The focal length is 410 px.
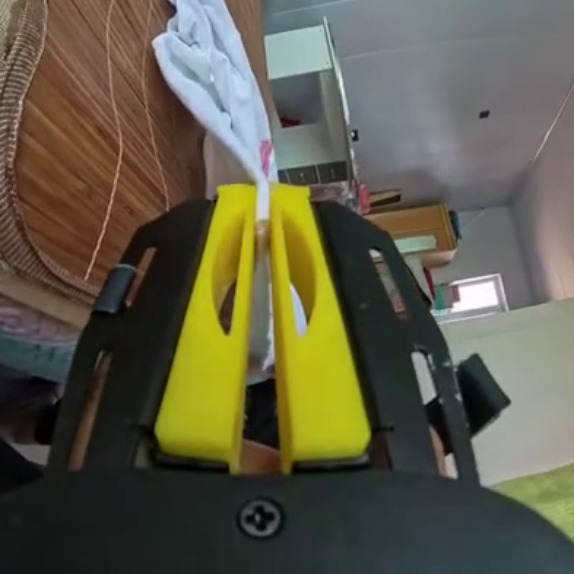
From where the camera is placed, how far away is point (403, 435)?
7.0 centimetres

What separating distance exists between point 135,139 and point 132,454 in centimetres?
26.0

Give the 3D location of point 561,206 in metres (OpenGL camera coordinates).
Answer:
(3.279, 0.802, -4.280)

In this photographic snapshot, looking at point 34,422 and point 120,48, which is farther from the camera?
point 34,422

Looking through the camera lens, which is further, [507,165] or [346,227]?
[507,165]

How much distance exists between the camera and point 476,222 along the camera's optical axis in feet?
19.120

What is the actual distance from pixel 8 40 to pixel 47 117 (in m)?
0.043

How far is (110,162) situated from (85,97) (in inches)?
1.65

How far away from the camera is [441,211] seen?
17.073 ft

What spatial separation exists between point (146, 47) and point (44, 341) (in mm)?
292

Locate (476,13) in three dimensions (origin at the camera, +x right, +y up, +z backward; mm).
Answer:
(1582, 2085, -2639)

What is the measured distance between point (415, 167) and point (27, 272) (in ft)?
16.800

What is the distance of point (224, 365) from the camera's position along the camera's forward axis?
3.07 inches

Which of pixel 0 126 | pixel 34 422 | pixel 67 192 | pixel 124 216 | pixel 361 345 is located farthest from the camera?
pixel 34 422

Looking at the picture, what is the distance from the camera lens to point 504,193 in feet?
18.052

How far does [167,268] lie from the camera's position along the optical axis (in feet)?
0.296

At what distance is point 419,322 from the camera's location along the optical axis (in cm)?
8.6

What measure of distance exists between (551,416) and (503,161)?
12.228 ft

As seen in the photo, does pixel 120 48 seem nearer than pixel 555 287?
Yes

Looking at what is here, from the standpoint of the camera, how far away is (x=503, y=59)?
309.8cm

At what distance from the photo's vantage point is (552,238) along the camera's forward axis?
15.244ft

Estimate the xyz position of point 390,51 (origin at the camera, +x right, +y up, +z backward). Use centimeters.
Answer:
(91.3, 193.0, -305.1)

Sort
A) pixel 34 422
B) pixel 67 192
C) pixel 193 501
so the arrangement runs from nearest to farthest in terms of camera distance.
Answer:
1. pixel 193 501
2. pixel 67 192
3. pixel 34 422
